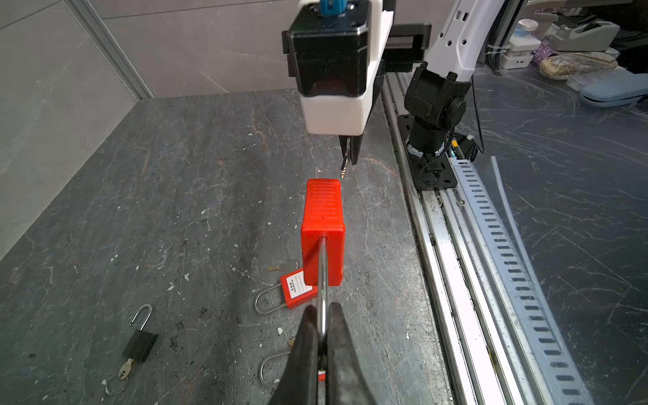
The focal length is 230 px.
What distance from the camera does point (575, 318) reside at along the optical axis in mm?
273

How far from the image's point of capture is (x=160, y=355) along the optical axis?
0.29 metres

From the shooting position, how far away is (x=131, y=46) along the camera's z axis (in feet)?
2.06

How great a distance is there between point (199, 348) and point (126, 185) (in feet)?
1.22

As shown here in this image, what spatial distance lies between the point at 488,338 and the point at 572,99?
0.56 m

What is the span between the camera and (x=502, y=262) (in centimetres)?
32.0

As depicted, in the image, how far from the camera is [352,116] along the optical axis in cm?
10.5

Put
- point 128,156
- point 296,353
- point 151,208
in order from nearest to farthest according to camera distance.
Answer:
point 296,353 < point 151,208 < point 128,156

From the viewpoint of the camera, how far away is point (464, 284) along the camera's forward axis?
31.0 cm

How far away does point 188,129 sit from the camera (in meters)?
0.57

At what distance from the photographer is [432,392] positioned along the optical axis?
0.25 m

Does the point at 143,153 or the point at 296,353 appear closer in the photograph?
the point at 296,353

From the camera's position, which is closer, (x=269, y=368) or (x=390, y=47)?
(x=390, y=47)

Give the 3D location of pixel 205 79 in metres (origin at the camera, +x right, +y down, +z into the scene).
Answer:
(-0.361, -0.321, 0.697)

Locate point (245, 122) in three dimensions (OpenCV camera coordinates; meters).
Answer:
(-0.196, -0.164, 0.573)

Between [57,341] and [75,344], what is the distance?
28 mm

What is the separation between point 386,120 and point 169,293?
1.703ft
